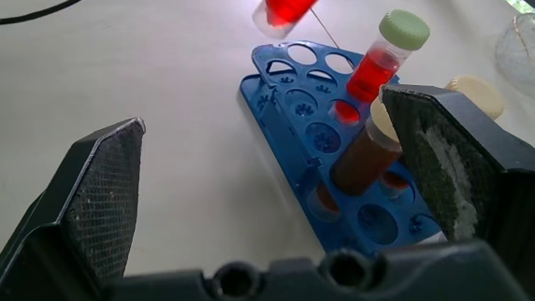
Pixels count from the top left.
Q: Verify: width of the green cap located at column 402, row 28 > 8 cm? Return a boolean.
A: false
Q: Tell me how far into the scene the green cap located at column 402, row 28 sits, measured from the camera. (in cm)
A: 25.2
